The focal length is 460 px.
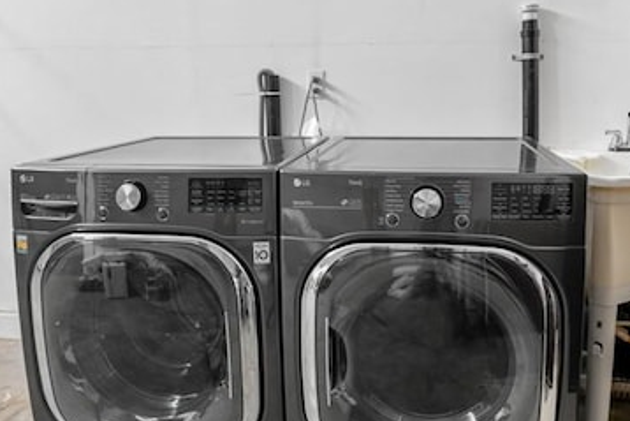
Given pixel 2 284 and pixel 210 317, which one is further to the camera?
pixel 2 284

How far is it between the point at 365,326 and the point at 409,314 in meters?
0.10

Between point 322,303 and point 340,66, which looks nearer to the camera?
point 322,303

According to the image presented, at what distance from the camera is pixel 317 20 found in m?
1.61

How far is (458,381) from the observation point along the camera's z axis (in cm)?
106

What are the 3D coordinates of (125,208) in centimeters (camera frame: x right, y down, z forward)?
(-42, -1, 109)

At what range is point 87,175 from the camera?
110 cm

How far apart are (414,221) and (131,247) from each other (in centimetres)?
64

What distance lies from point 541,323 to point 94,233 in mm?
999

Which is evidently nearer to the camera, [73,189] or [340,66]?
[73,189]

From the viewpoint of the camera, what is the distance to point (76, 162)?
1191mm

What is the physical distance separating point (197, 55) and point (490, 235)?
1.31m

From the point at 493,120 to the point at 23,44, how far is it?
1.85m

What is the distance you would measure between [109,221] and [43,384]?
46cm

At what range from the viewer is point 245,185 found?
1042 millimetres

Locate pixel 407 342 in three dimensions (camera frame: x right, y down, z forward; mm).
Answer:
(212, 289, 1058)

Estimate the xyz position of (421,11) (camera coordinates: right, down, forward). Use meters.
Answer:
(0.38, -0.70, 1.53)

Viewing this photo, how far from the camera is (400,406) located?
1.11 meters

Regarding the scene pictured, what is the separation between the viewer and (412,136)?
1.65m

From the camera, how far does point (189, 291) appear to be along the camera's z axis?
44.7 inches

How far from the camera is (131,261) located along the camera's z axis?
113 cm

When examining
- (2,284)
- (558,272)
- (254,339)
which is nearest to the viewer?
(558,272)

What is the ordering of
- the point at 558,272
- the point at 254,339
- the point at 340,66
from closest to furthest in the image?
the point at 558,272, the point at 254,339, the point at 340,66
